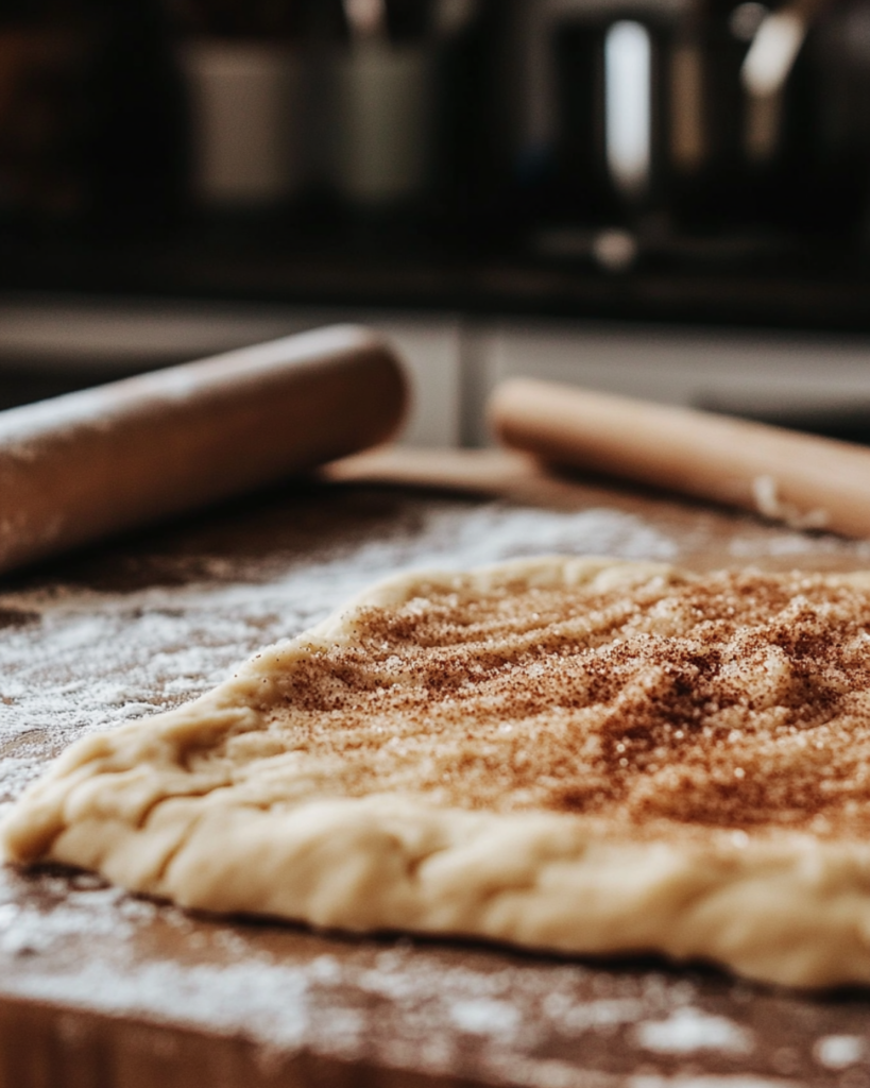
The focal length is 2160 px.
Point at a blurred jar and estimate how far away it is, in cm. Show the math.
Pixel: (380, 123)
Endpoints: (376, 208), (387, 40)
Size in the image = √((387 - 376)² + (208 - 40)²) = 168 px
Real size ≈ 14.5 cm
Depth = focal length × real size / size in the image = 2160 × 14.5 / 168 = 186.4 cm
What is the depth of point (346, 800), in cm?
98.0
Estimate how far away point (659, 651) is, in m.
1.054
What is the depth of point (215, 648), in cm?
111.9
